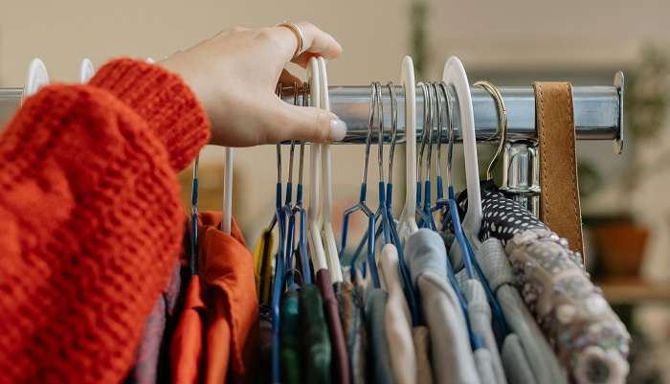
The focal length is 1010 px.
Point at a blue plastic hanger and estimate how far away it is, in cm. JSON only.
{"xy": [364, 207], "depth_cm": 84.6}
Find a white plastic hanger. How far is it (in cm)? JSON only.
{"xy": [328, 187], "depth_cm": 81.8}
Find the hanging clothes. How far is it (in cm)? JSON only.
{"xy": [559, 294], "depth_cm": 67.2}
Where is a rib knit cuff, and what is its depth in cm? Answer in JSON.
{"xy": [159, 104], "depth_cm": 65.7}
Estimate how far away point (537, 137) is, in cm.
82.2
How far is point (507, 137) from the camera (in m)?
0.825
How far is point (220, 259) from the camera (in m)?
0.744
